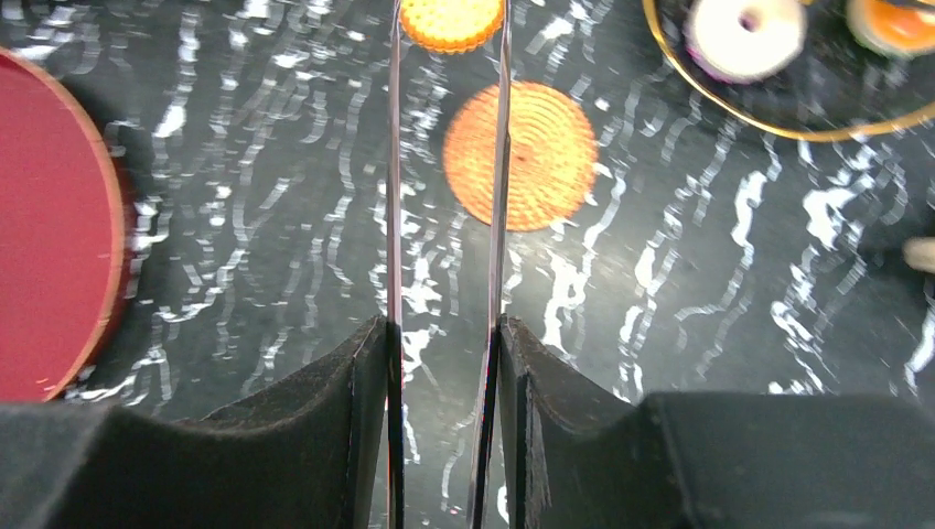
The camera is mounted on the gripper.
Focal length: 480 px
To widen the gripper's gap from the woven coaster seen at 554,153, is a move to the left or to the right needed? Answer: left
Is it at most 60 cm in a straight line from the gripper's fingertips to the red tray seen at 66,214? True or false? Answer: true
